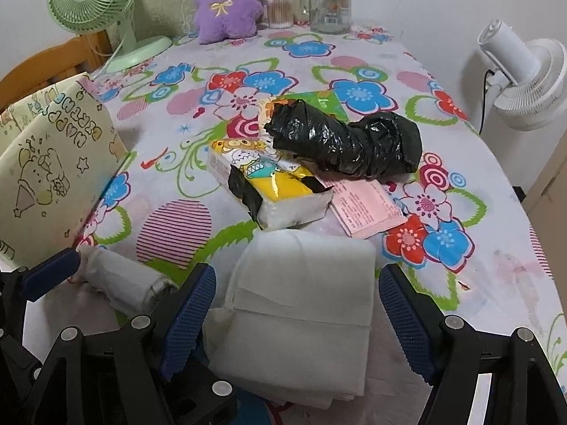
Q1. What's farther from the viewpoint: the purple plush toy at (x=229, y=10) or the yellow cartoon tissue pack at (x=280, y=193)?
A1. the purple plush toy

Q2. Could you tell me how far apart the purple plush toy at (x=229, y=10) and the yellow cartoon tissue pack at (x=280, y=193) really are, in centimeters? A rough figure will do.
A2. roughly 46 cm

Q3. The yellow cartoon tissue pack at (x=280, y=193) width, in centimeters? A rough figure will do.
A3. roughly 3 cm

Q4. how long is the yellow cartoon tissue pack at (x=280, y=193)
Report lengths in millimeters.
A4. roughly 79 mm

